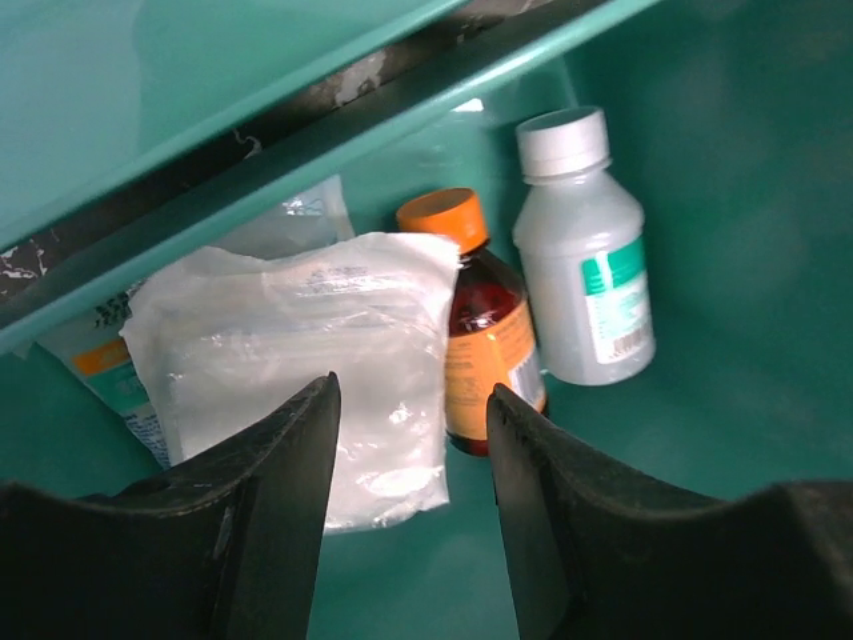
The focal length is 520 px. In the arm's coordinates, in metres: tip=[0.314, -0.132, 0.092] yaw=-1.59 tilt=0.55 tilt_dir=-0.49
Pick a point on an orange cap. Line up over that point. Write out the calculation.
Orange cap: pixel (448, 212)
Going straight down, the gripper lands at: (401, 372)
Error right in the image ~ 0.021 m
Error up in the image ~ 0.043 m
Image right, in the arm's axes = (cos(yaw), sin(yaw)) = (cos(-1.59), sin(-1.59)) = (-0.019, -1.000)
Image up, in the arm's axes = (-sin(yaw), cos(yaw)) = (1.000, -0.019)
Move = error right * image right + error up * image up = 0.021 * (-0.019, -1.000) + 0.043 * (1.000, -0.019) = (0.043, -0.022) m
Goal = tip + move = (0.314, -0.132) + (0.043, -0.022) = (0.357, -0.154) m
Distance to move = sqrt(0.043**2 + (-0.022)**2) = 0.048 m
Lined up before moving (within 0.02 m)? 0.048 >= 0.02, so no
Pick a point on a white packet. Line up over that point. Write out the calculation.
White packet: pixel (229, 332)
Going straight down, the gripper lands at: (401, 372)
Error right in the image ~ -0.047 m
Error up in the image ~ 0.017 m
Image right, in the arm's axes = (cos(yaw), sin(yaw)) = (cos(-1.59), sin(-1.59)) = (-0.019, -1.000)
Image up, in the arm's axes = (-sin(yaw), cos(yaw)) = (1.000, -0.019)
Move = error right * image right + error up * image up = -0.047 * (-0.019, -1.000) + 0.017 * (1.000, -0.019) = (0.018, 0.047) m
Goal = tip + move = (0.314, -0.132) + (0.018, 0.047) = (0.332, -0.085) m
Distance to move = sqrt(0.018**2 + 0.047**2) = 0.050 m
Lined up before moving (within 0.02 m)? 0.050 >= 0.02, so no
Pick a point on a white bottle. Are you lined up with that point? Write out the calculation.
White bottle: pixel (579, 227)
Going straight down, the gripper lands at: (401, 372)
Error right in the image ~ 0.066 m
Error up in the image ~ 0.037 m
Image right, in the arm's axes = (cos(yaw), sin(yaw)) = (cos(-1.59), sin(-1.59)) = (-0.019, -1.000)
Image up, in the arm's axes = (-sin(yaw), cos(yaw)) = (1.000, -0.019)
Move = error right * image right + error up * image up = 0.066 * (-0.019, -1.000) + 0.037 * (1.000, -0.019) = (0.036, -0.067) m
Goal = tip + move = (0.314, -0.132) + (0.036, -0.067) = (0.350, -0.199) m
Distance to move = sqrt(0.036**2 + (-0.067)**2) = 0.076 m
Lined up (within 0.02 m)? 0.076 >= 0.02, so no
